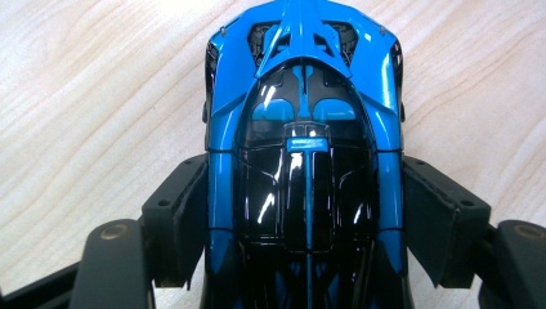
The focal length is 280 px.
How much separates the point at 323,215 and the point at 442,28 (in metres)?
0.115

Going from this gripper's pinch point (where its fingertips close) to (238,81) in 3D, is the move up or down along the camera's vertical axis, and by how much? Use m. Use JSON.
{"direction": "up", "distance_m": 0.029}

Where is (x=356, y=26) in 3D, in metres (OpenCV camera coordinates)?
(0.026, -0.040, 0.086)

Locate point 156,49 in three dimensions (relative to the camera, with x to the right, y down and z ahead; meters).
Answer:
(-0.058, -0.052, 0.137)

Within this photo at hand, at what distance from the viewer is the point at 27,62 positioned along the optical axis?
140mm

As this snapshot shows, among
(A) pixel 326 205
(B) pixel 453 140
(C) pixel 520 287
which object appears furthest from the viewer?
(B) pixel 453 140

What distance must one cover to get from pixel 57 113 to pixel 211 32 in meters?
0.084

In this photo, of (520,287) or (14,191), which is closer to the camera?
(520,287)

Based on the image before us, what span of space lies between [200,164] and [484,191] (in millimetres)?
114

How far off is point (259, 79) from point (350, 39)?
31 mm

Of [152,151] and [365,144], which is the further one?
[152,151]

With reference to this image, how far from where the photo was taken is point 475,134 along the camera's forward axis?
0.392 ft

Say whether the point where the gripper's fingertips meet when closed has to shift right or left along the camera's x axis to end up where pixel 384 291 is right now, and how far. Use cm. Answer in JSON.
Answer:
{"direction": "right", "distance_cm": 2.0}

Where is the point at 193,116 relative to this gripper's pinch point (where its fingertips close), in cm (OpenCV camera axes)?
(-4.6, -2.5, 1.6)

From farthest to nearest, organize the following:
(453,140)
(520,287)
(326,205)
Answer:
(453,140) → (326,205) → (520,287)

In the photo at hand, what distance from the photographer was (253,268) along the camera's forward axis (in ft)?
0.245

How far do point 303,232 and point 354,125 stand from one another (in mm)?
32

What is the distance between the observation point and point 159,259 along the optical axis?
65mm

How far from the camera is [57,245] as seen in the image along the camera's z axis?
0.397 feet

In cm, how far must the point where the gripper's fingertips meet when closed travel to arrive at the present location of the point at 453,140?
7.0

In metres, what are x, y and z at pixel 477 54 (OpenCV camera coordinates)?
(0.093, -0.046, 0.127)

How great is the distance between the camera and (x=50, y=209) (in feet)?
0.408

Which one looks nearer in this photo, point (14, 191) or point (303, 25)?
point (303, 25)

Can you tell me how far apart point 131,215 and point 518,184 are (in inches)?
6.44

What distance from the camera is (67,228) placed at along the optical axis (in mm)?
122

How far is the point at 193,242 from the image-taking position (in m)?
0.073

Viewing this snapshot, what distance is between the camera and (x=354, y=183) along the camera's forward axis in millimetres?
75
